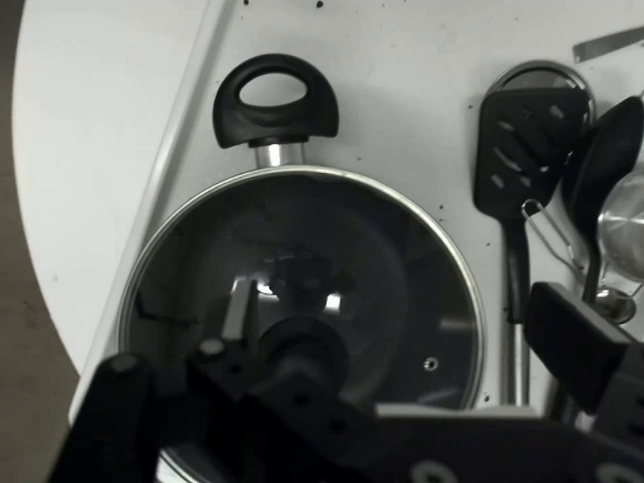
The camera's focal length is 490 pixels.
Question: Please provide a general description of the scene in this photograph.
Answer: The photograph looks down on a pale surface holding a large round piece of cookware with a looped handle. Several kitchen utensils, including a slotted turner, lie to the right. Dark parts of a gripper extend across the bottom of the view.

Question: the depth at pixel (543, 211)? A rough figure will do. Tell me briefly.
Answer: Maybe 41 cm.

Question: For my depth test, please say which of the point at pixel (330, 235) and pixel (326, 89) is the farther object. Tell me briefly.
Answer: The point at pixel (330, 235) lies farther out.

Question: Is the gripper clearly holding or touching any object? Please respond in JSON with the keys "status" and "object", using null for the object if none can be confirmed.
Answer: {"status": "no clear grasp or contact visible", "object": null}

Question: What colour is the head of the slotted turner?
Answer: The head of the slotted turner is black.

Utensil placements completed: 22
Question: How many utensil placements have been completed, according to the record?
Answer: 22 utensil placements

